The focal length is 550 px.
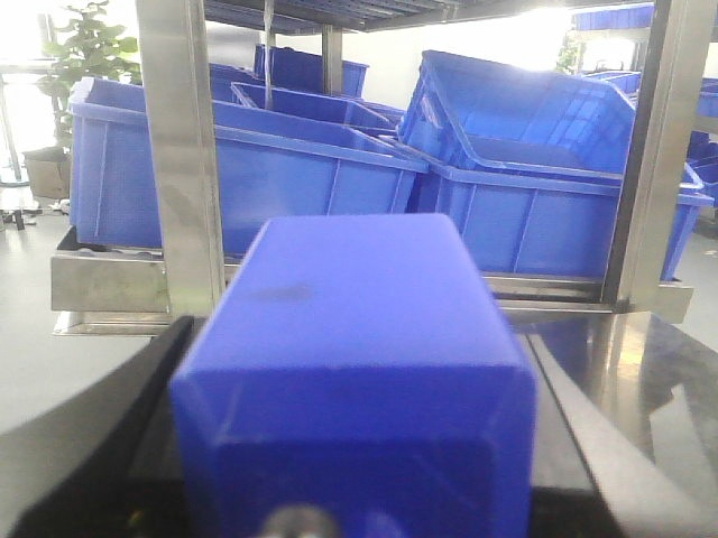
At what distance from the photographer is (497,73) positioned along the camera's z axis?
40.56 inches

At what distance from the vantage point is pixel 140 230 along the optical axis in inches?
27.54

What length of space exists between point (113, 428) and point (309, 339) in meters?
0.029

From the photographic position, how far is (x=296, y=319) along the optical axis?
0.079m

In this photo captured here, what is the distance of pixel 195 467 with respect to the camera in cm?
7.1

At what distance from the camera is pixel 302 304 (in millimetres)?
83

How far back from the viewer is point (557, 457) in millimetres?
78

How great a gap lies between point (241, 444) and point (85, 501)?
20 mm

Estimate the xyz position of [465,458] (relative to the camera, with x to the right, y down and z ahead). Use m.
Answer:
(0.014, 0.025, 0.065)

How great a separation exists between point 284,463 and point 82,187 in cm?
68.1

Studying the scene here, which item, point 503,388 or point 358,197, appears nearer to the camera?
point 503,388

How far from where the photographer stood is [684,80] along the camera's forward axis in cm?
72.4

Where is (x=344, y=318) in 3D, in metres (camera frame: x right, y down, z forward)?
(0.000, 0.010, 0.079)

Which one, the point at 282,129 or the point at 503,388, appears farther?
the point at 282,129

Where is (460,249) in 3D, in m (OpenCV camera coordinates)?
(0.021, 0.001, 0.102)

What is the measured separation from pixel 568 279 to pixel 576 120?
1.435 ft

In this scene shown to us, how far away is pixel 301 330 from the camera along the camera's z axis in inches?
2.99

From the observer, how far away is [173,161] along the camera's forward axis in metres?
0.587

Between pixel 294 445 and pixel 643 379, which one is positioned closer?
pixel 294 445

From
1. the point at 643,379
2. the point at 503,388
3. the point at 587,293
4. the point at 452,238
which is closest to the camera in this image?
the point at 503,388

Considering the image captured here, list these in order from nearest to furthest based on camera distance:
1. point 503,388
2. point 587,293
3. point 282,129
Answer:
point 503,388 < point 587,293 < point 282,129

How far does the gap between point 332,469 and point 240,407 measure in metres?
0.013

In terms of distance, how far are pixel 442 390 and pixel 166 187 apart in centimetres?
57.1
